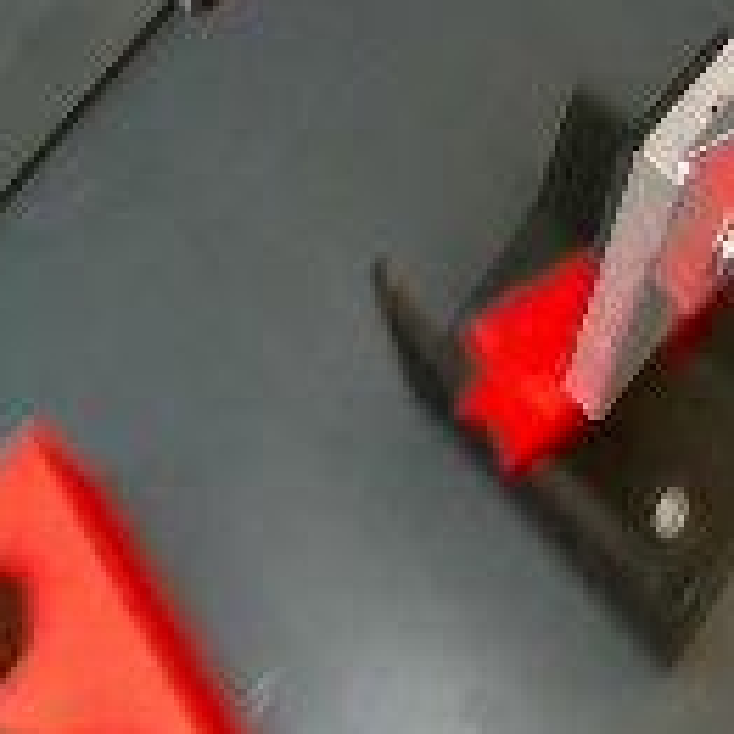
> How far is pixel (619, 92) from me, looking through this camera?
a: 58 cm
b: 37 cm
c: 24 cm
b
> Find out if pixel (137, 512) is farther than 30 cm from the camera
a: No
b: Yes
b
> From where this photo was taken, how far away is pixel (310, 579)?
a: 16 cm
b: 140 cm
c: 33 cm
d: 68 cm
c
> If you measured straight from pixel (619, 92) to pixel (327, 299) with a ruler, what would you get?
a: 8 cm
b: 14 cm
b
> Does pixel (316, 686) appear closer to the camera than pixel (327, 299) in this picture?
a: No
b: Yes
b
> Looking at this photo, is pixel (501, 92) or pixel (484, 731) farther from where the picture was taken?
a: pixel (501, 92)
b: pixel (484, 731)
a
